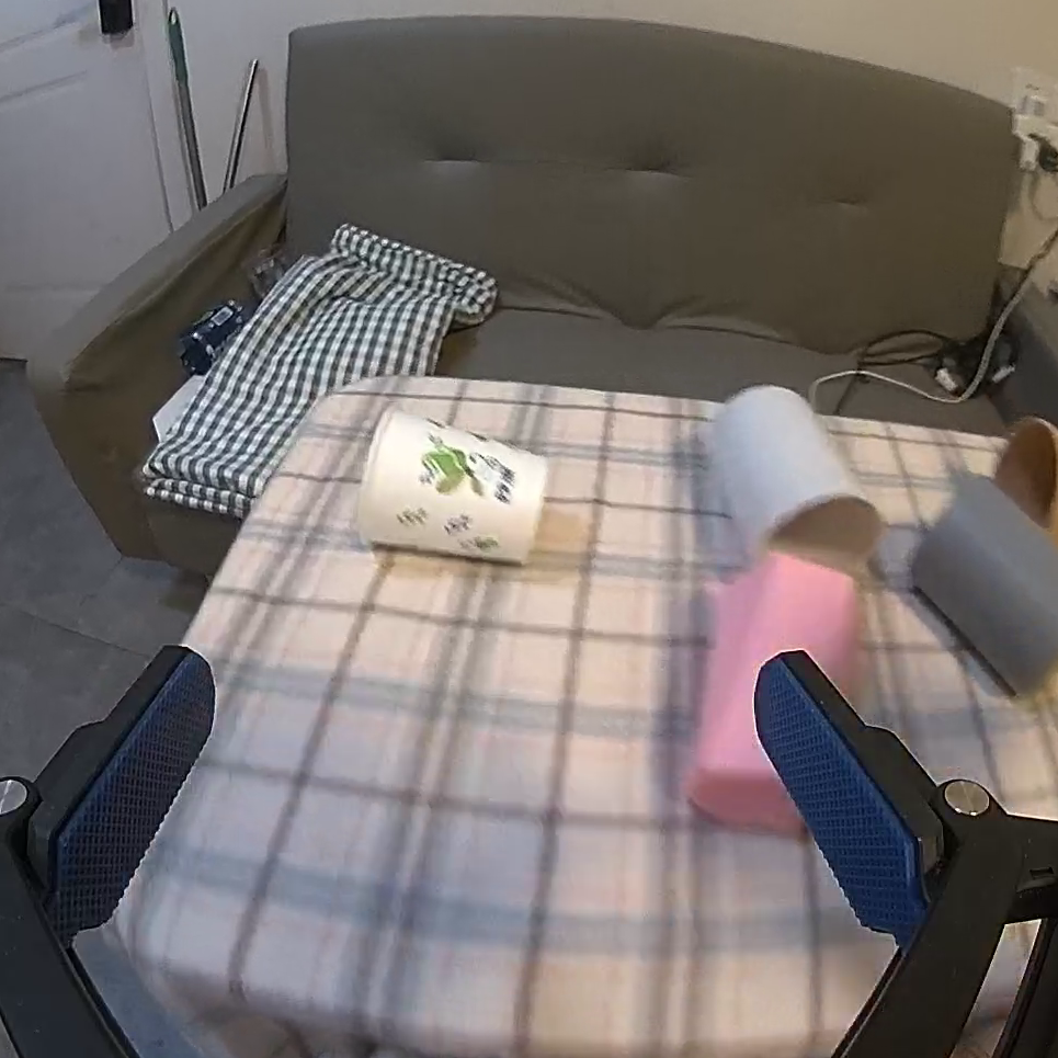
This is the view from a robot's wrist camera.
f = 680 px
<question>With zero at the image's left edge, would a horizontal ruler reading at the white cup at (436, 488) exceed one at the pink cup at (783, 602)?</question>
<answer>no</answer>
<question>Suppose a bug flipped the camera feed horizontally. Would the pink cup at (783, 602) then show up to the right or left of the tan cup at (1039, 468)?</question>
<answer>right</answer>
